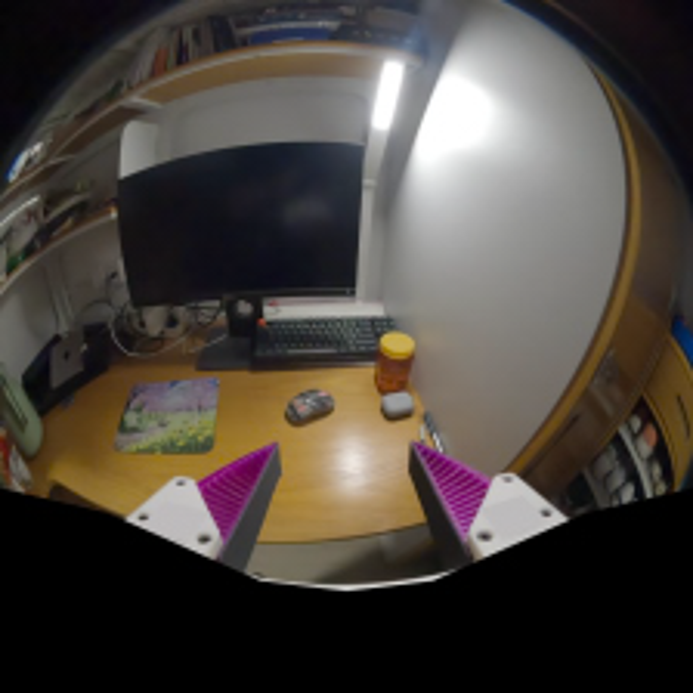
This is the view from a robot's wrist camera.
Q1. Could you estimate how far the surface at 180,249 is from the camera? A rough figure will do.
A1. approx. 47 centimetres

Q2. Could you estimate how far the patterned mouse mat @ 174,416 is from the camera? A rough figure will do.
A2. approx. 49 centimetres

Q3. Could you estimate how far the small grey mouse @ 307,406 is from the camera? A rough figure will do.
A3. approx. 53 centimetres

Q4. Could you estimate how far the keyboard @ 323,335 is from the camera? A rough figure will do.
A4. approx. 68 centimetres

Q5. Could you estimate how far the surface at 221,221 is from the camera? A rough figure will do.
A5. approx. 46 centimetres

Q6. Could you estimate how far the orange jar @ 394,363 is from the camera? A rough figure will do.
A6. approx. 57 centimetres

